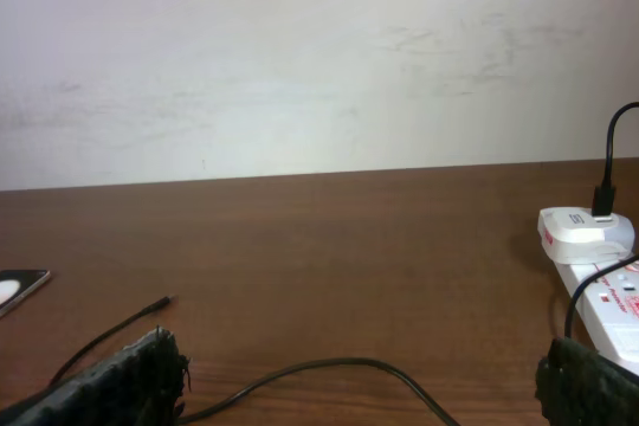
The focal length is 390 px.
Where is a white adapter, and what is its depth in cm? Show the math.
Position in the image: (585, 238)
Endpoints: (586, 208), (586, 263)
Apparent span = 263 − 208 = 55 px
Physical span ≈ 5.0 cm
Distance from the camera = focal length × physical span / apparent span = 390 × 5.0 / 55 = 35.5 cm
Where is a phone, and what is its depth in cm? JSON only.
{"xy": [14, 283], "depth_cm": 43.5}
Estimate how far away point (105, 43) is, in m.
0.57
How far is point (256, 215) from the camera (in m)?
0.53
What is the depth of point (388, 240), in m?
0.45
